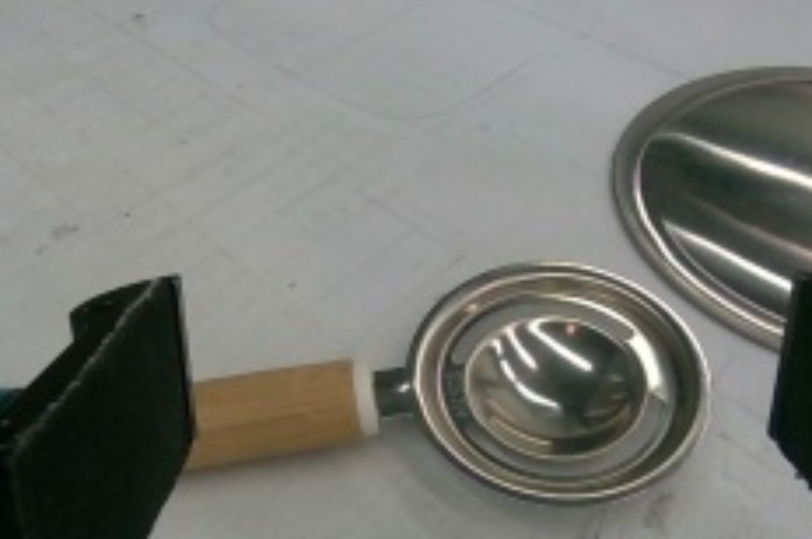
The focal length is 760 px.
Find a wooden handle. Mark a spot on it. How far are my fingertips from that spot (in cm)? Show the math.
Where the fingertips would meet: pixel (462, 330), depth ≈ 11.2 cm
Wooden handle: pixel (285, 411), depth ≈ 17.6 cm
Ahead = object depth - fingertip depth = 17.6 - 11.2 = 6.4 cm
Right of the fingertips ≈ -3.6 cm
Down from the fingertips ≈ 2.2 cm
Distance = sqrt(ahead^2 + right^2 + down^2) = sqrt(6.4^2 + (-3.6)^2 + 2.2^2) = 7.7 cm
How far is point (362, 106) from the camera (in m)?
0.288
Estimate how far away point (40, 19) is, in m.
0.355
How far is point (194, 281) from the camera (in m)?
0.229
